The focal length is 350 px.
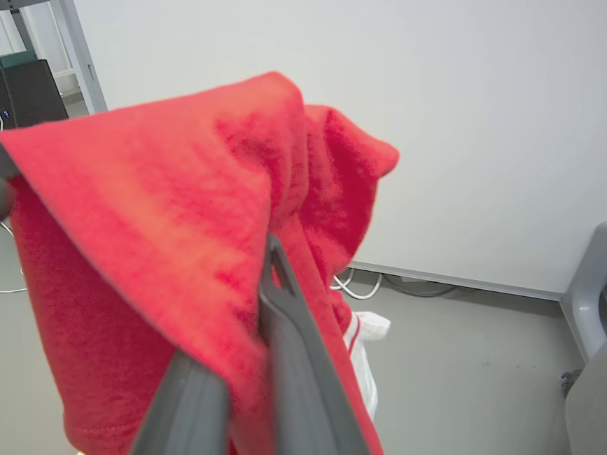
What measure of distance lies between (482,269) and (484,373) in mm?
186

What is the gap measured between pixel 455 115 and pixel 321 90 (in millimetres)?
211

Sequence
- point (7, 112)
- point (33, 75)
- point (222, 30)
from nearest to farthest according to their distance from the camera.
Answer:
point (222, 30) → point (7, 112) → point (33, 75)

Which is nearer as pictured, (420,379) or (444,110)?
(444,110)

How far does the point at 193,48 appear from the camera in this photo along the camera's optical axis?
1.957ft

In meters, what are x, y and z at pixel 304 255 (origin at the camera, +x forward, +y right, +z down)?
(0.122, 0.000, 0.010)

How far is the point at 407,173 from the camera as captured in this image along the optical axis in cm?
62.7

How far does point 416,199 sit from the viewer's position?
650 millimetres

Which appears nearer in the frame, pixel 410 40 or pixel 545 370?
pixel 410 40

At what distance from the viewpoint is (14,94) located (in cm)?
149.9

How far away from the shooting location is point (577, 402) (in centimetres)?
43.5

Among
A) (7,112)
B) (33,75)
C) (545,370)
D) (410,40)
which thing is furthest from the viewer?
(33,75)

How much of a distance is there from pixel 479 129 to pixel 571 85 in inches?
4.73

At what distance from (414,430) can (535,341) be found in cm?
30.7

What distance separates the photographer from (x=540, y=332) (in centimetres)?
70.4

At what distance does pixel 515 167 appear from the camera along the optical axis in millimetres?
575

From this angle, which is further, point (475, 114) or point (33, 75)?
point (33, 75)

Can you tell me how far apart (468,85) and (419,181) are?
167mm

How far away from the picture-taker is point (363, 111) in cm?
58.5

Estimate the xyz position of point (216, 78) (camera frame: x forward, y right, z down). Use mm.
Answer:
(619, -162, -278)

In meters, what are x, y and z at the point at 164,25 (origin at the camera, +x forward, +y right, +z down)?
(0.586, -0.253, -0.370)

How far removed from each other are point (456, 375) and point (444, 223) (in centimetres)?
26.8

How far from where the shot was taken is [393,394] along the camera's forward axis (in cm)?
60.2
